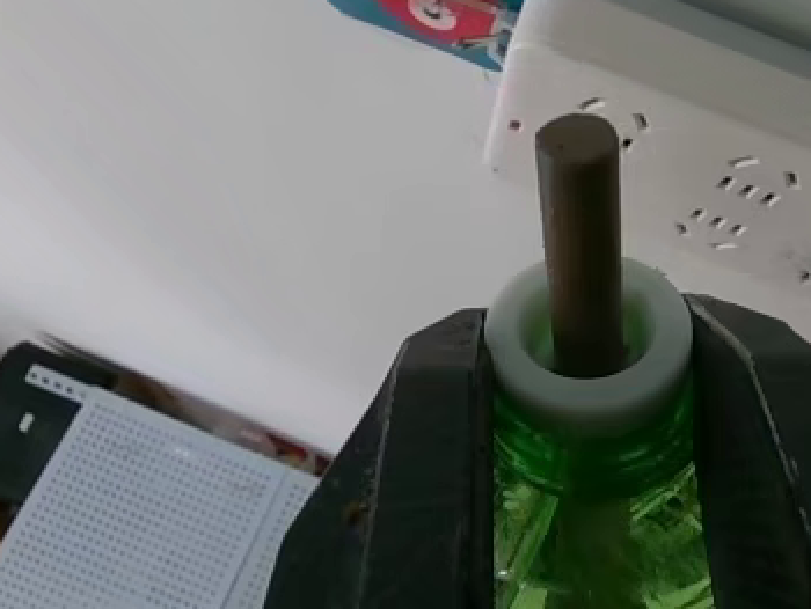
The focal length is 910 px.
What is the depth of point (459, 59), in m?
0.301
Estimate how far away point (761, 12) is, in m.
0.226
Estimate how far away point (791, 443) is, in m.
0.069
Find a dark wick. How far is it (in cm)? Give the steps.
Location: (578, 225)
Endpoints: (577, 114), (583, 376)
Size in pixels = sqrt((583 - 577)^2 + (376 - 114)^2) = 262 px
Actual size ≈ 2.5 cm
Distance from the camera = focal length * actual size / size in pixels = 910 * 2.5 / 262 = 8.7 cm
